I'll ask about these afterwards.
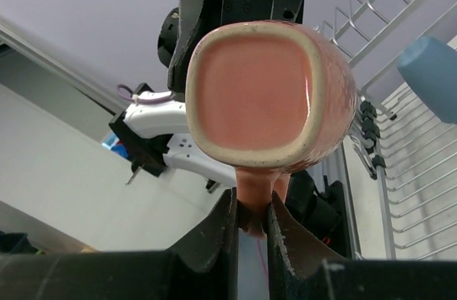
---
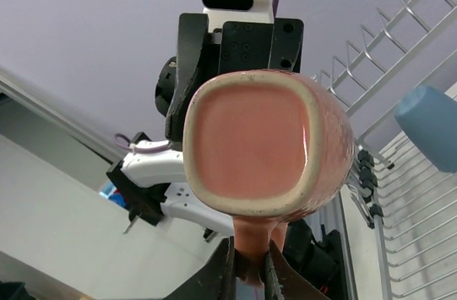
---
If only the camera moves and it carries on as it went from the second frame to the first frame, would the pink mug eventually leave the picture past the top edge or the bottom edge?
the top edge
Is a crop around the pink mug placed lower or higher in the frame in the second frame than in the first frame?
lower
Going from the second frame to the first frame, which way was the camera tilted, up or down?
down
